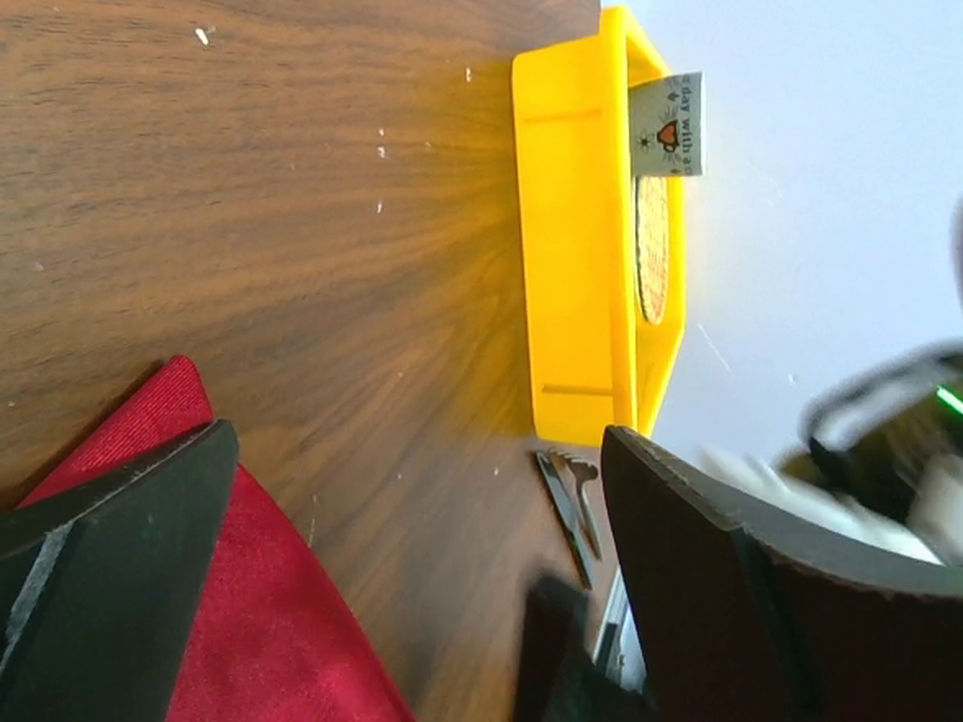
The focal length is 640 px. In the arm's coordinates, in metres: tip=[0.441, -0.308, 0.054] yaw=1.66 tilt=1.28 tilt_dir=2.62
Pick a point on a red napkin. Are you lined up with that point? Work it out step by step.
Red napkin: at (280, 652)
Spot straight below the gripper: (263, 431)
Gap right in the picture ≈ 0.005 m
Gap up in the picture ≈ -0.058 m
Picture right, in the arm's axes = (cos(yaw), sin(yaw)) = (cos(1.66), sin(1.66)) = (-0.089, 0.996)
Picture up, in the arm's axes = (-sin(yaw), cos(yaw)) = (-0.996, -0.089)
Move = gap right × picture right + gap up × picture up = 0.005 × (-0.089, 0.996) + (-0.058) × (-0.996, -0.089) = (0.057, 0.010) m
Target = tip + move = (0.441, -0.308) + (0.057, 0.010) = (0.498, -0.298) m
Distance to move = √(0.057² + 0.010²) = 0.058 m
Lined up (within 0.02 m)? 0.058 ≥ 0.02, so no
